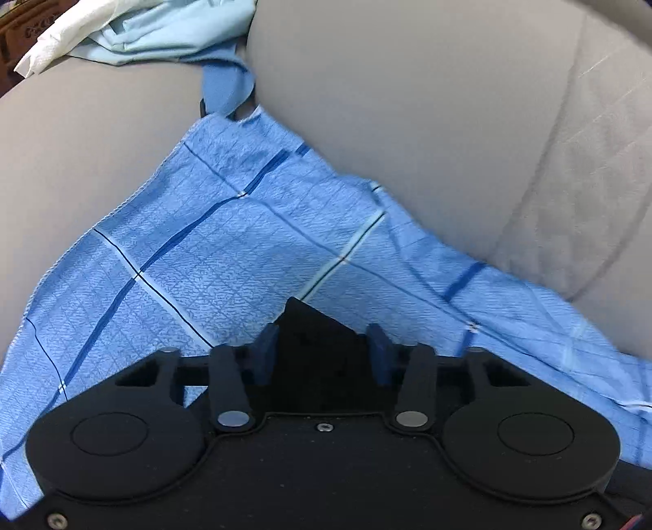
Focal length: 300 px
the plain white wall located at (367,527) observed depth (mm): Not in the image
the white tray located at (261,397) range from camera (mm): Not in view
the blue checked sheet located at (228,245) vs pixel (177,327) nearer: pixel (177,327)
camera-to-pixel (441,370) distance (mm): 84
depth at pixel (167,245) (mm): 193
farther one between pixel (393,299) and the crumpled light blue cloth located at (170,28): crumpled light blue cloth located at (170,28)
